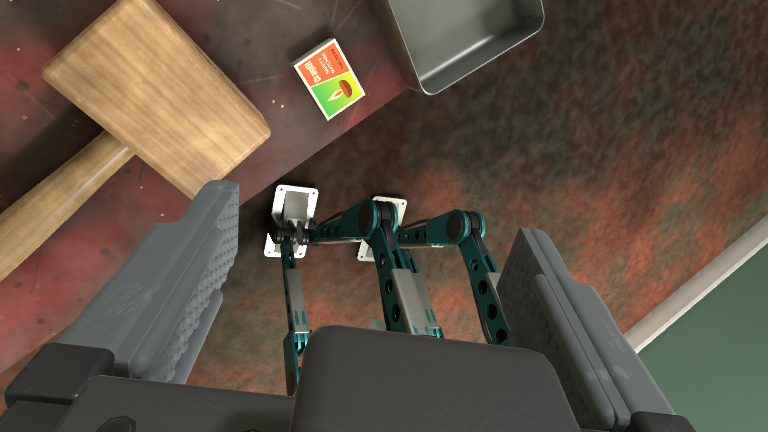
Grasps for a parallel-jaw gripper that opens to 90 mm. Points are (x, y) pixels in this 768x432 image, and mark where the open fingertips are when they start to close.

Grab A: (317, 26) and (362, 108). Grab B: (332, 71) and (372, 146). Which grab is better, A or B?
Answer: A

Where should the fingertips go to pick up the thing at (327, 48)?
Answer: [[296, 99], [357, 58]]

